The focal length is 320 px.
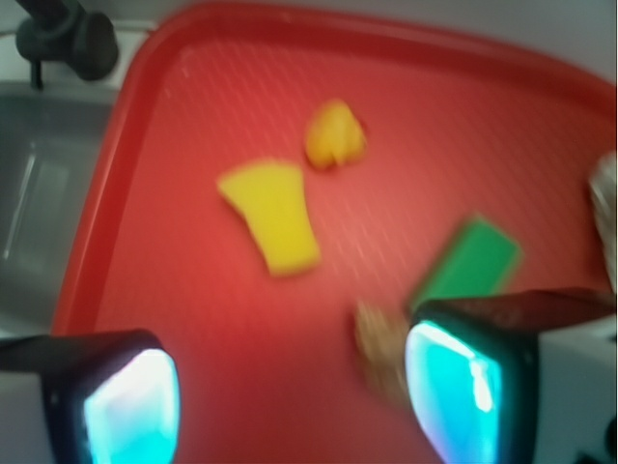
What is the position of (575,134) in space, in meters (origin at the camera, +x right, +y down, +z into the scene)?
(0.157, -0.057, 0.162)

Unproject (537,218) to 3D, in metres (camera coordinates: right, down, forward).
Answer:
(0.126, -0.009, 0.157)

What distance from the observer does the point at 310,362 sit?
0.160m

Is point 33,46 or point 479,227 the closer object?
point 479,227

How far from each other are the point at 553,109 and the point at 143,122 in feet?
0.778

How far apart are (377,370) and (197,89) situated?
0.184 meters

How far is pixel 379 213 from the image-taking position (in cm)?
16.7

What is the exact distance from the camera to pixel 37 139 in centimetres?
22.3

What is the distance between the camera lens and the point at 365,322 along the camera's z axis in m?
0.146

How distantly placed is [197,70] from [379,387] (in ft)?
0.668

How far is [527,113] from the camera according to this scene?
166 mm

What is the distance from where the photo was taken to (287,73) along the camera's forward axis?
0.184 meters

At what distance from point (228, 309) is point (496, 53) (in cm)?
20.2

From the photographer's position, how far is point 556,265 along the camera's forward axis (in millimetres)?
152

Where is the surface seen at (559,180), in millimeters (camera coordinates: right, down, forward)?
(142, -30, 159)

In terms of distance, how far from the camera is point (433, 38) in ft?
0.551

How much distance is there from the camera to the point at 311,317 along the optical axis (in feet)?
0.533

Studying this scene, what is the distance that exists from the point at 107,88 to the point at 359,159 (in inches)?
7.38

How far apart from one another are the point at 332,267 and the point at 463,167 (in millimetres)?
87
